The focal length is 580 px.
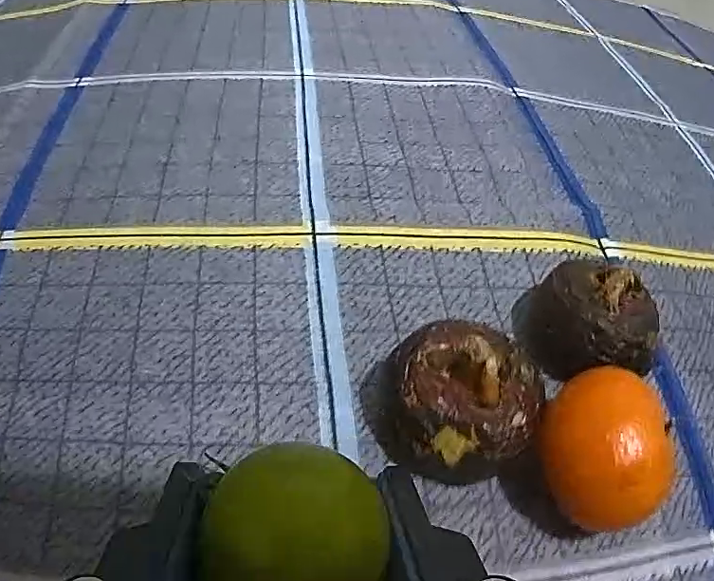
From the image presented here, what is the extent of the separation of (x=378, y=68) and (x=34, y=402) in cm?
21.4

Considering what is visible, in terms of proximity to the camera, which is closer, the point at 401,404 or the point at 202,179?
the point at 401,404

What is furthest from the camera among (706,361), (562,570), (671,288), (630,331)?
(671,288)

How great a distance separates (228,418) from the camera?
0.138 meters

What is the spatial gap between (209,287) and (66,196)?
7.0 centimetres

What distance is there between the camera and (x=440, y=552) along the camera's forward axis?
8.7cm

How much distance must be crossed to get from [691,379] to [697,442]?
0.078 feet

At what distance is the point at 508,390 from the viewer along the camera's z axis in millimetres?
125

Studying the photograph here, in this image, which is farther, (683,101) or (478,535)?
(683,101)

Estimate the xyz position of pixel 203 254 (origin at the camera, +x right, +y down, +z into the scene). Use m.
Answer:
(-0.046, -0.011, 0.173)

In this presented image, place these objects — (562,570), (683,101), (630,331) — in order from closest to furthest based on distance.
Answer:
(562,570), (630,331), (683,101)

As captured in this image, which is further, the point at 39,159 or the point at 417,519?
the point at 39,159

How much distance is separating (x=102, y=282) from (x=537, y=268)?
0.138 m

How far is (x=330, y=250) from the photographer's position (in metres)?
0.181

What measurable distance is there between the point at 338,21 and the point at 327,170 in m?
0.144

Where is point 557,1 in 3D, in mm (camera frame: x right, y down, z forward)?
(161, -226, 400)

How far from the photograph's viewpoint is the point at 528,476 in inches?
5.41

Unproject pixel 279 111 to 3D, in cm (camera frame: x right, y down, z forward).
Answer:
(-3.1, -7.4, 23.2)

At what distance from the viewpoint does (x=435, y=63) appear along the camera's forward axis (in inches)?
11.06

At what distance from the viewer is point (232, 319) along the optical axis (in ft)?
0.520

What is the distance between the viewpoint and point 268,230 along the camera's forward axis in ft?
0.602

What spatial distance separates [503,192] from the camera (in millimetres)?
213

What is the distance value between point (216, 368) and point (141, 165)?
94 mm
